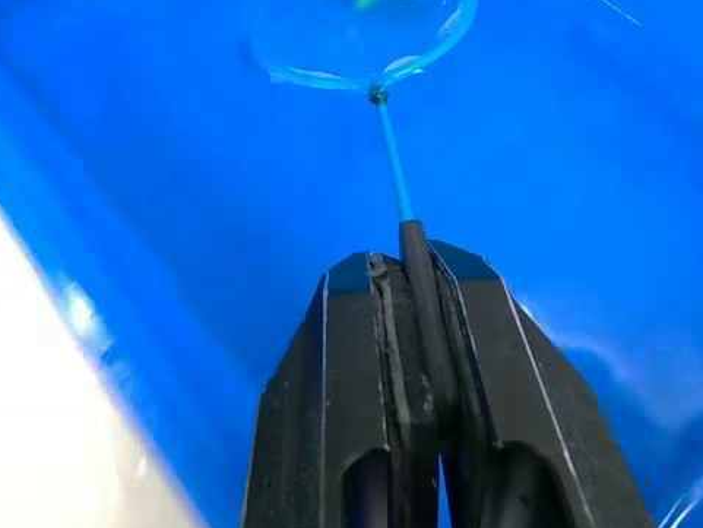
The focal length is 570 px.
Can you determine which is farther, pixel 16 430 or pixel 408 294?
pixel 16 430

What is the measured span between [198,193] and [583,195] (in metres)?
0.12

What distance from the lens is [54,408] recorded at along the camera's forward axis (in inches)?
6.39

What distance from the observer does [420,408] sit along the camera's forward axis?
63 millimetres

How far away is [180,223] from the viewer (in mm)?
164

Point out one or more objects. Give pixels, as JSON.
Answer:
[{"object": "net handle", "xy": [390, 160]}]

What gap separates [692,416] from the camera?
5.91 inches

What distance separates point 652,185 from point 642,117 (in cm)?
2.3

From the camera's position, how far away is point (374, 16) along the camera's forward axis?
0.581ft

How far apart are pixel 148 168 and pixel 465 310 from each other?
13.2cm

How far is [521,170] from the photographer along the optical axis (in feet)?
0.57

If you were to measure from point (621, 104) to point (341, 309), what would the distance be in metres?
0.15

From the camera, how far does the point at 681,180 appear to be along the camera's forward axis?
0.566ft

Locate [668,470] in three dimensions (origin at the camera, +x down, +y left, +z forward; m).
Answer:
(0.052, -0.080, 0.145)

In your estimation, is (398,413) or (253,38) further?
(253,38)

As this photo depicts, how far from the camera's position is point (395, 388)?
2.52 inches

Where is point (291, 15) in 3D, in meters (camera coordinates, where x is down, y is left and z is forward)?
(-0.081, 0.020, 0.181)
